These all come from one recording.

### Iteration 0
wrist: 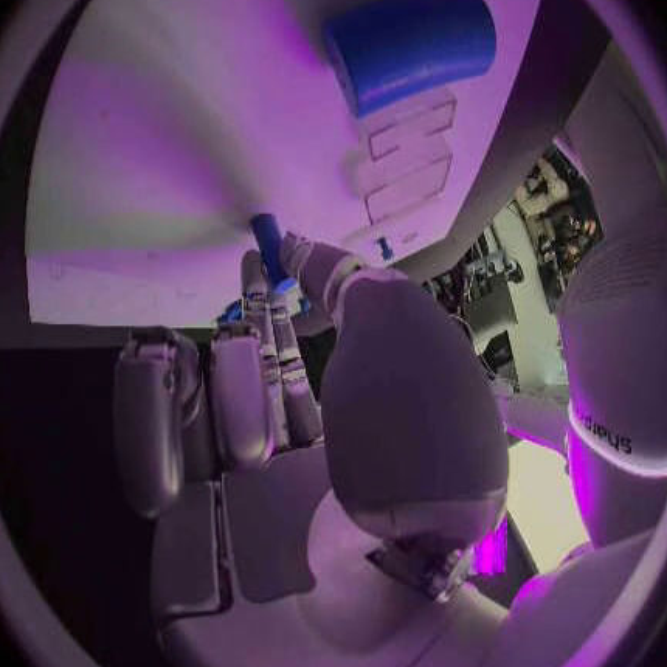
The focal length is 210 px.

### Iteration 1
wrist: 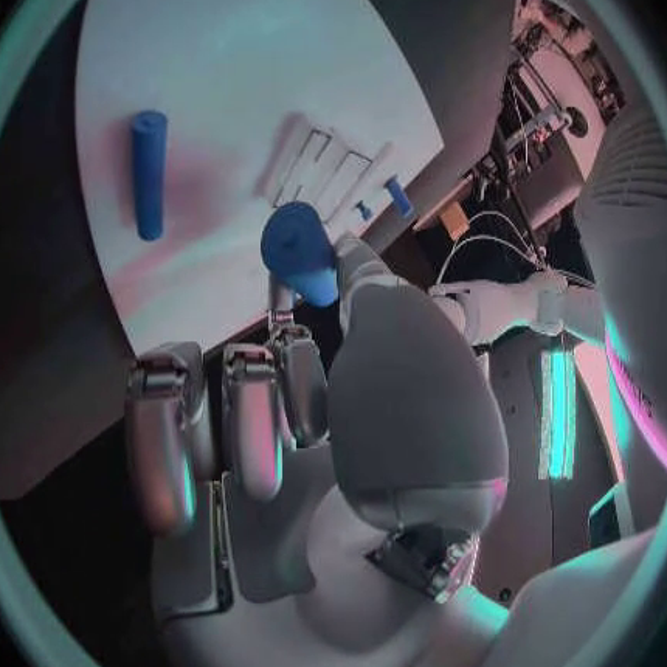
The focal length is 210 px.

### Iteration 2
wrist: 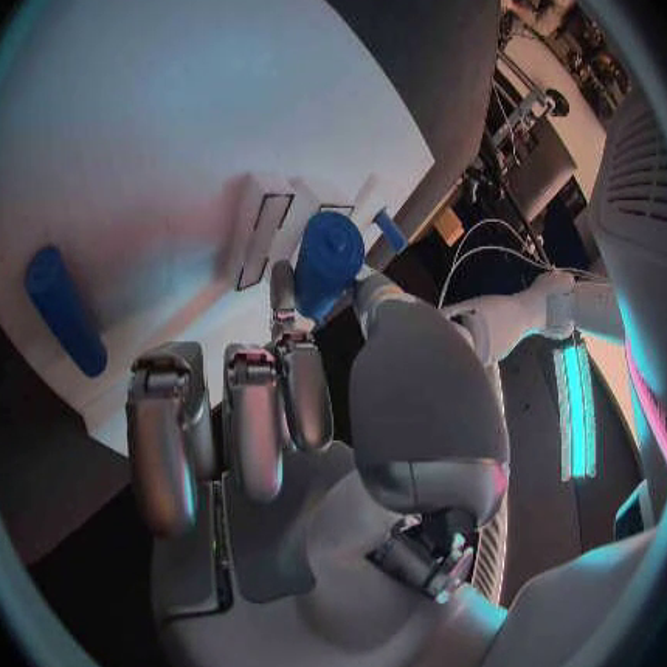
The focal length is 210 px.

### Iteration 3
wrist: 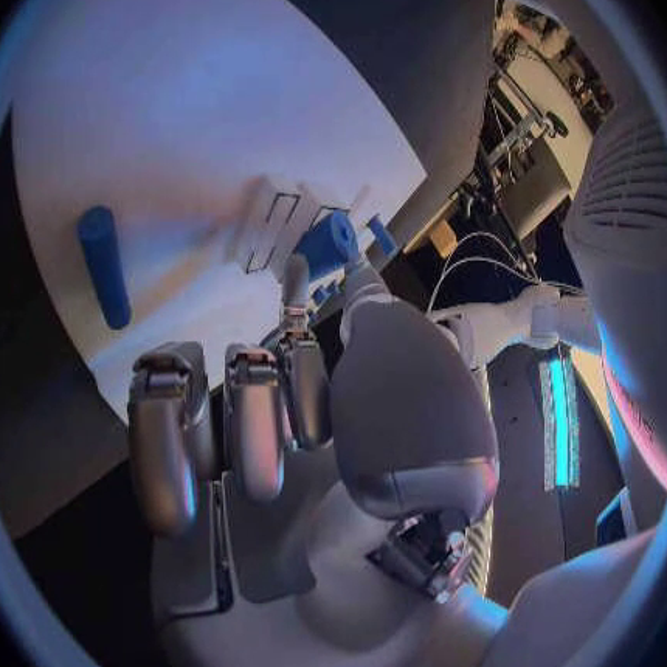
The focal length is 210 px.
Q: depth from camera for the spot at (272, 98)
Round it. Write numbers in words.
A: seven centimetres
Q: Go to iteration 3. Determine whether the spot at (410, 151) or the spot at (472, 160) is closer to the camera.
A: the spot at (410, 151)
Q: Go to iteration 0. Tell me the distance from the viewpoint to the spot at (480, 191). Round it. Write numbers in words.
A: twenty-one centimetres
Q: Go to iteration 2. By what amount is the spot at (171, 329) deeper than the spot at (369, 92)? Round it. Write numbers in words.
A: two centimetres
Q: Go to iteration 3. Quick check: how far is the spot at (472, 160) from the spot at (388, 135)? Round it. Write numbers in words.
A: forty-nine centimetres
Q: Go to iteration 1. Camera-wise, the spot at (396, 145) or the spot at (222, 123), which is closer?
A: the spot at (222, 123)
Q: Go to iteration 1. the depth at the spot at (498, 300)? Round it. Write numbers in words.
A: thirty-six centimetres
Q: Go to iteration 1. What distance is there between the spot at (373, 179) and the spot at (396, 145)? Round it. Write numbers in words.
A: four centimetres
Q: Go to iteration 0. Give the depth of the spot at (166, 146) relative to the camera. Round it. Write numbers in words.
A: six centimetres
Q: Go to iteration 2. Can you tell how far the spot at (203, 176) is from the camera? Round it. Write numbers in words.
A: six centimetres
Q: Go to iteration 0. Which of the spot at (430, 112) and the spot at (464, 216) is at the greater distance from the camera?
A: the spot at (464, 216)
